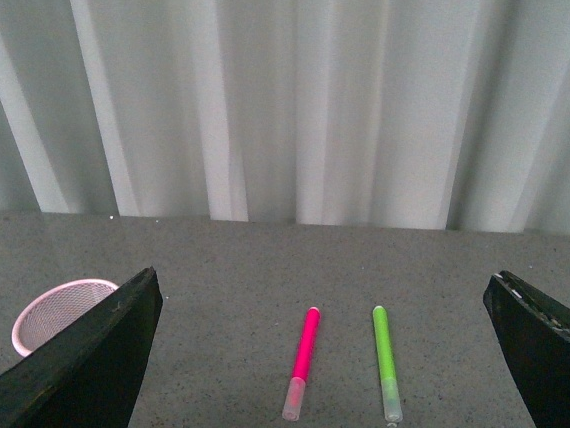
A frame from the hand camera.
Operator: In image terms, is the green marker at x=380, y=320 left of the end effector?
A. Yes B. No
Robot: B
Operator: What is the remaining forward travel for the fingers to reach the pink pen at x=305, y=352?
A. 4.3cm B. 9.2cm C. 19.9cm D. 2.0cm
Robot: C
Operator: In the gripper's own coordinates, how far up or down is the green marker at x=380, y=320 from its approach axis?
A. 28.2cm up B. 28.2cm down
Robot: B
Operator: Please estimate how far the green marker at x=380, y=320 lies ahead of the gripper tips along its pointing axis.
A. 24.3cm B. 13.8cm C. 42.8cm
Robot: A
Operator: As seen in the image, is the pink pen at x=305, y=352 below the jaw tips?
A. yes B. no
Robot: A
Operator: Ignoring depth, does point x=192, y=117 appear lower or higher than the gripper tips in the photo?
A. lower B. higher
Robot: B
